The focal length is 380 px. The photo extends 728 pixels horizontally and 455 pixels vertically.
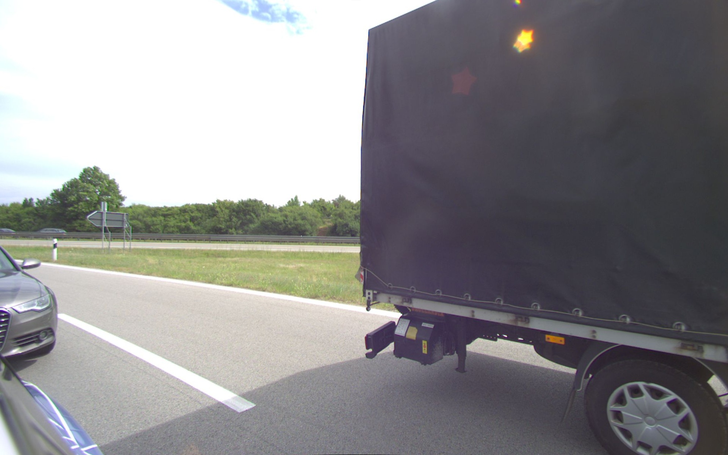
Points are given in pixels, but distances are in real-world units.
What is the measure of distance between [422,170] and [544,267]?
113 centimetres

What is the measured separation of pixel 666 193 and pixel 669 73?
0.62m

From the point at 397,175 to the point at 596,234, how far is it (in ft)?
4.98

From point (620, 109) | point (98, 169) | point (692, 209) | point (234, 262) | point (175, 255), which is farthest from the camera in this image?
point (98, 169)

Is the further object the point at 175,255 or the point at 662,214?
the point at 175,255

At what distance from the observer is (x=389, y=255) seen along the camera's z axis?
3.16m

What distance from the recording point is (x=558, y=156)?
7.77ft

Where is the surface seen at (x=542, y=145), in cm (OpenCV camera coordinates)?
(118, -50, 242)

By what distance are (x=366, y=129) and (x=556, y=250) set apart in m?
1.81

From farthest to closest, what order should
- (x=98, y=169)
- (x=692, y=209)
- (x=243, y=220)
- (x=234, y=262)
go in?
(x=98, y=169) > (x=243, y=220) > (x=234, y=262) > (x=692, y=209)

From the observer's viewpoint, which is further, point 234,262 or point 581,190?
point 234,262

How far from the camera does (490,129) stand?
8.68 feet

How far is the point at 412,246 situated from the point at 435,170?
61cm

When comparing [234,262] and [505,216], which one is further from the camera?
[234,262]

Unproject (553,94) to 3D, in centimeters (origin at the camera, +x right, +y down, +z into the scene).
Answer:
(121, -79, 235)

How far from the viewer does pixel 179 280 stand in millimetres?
11561

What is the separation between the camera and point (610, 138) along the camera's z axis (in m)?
2.18

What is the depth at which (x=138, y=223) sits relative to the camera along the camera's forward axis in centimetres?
6095

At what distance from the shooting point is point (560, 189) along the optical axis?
235cm

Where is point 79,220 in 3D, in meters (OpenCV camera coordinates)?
(-47.45, -1.00, 64.45)

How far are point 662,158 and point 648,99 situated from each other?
1.06ft

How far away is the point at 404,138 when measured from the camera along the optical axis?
3123 millimetres

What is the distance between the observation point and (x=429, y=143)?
2964 mm
